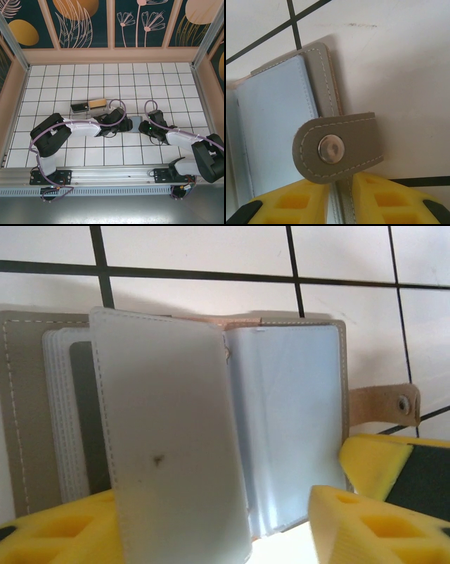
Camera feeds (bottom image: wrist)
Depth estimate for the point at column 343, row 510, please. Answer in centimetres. 7.2 cm
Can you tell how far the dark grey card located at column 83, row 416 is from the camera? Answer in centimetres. 9.0 cm
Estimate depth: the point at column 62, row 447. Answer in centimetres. 9.0 cm
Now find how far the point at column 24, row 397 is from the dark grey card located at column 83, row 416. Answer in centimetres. 2.1 cm
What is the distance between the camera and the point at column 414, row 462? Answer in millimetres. 112 mm
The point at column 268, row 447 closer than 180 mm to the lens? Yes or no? yes
